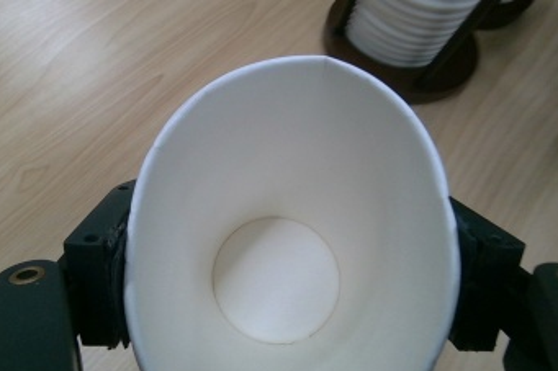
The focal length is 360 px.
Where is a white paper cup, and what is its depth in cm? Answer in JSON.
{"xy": [292, 277], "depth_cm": 13.4}
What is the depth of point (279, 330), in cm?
12.3
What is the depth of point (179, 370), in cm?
7.3
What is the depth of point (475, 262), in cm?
7.0
